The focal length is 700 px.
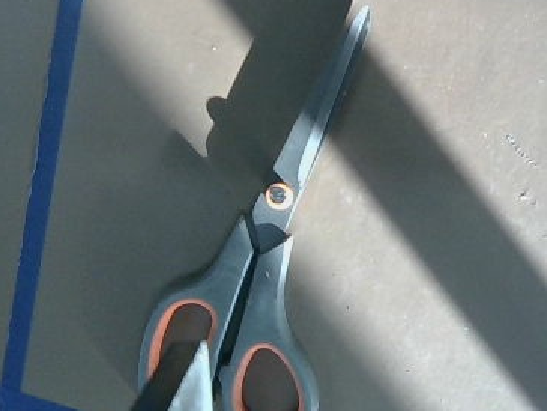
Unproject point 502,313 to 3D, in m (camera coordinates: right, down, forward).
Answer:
(0.092, 0.044, 0.276)

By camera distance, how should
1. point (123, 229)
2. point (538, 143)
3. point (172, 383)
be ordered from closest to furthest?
point (172, 383), point (538, 143), point (123, 229)

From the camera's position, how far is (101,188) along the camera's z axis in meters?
0.305

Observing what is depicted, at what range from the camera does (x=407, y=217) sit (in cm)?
27.7

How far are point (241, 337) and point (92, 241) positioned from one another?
3.01 inches

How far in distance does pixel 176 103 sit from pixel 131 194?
0.144 feet

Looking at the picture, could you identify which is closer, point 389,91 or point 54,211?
point 389,91

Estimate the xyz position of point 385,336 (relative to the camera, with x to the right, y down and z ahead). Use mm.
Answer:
(46, 54, 290)

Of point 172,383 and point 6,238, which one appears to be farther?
point 6,238

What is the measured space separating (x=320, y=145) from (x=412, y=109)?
39 mm

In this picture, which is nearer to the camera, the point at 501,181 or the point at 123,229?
the point at 501,181

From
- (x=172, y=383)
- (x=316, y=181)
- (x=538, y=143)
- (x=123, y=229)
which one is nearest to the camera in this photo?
(x=172, y=383)

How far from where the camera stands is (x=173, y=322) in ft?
0.997

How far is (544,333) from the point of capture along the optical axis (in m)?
0.274

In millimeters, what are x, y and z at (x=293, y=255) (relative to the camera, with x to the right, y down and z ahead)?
(9, 20, 292)

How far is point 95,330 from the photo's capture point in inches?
12.62

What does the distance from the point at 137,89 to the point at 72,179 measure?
0.048 meters

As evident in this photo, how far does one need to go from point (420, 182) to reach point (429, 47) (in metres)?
0.053

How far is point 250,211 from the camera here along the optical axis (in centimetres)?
28.9

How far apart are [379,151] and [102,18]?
122 millimetres

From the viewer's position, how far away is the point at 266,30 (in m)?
0.275

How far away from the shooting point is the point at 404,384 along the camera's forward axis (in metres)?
0.292

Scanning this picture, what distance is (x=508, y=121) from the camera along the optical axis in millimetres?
259
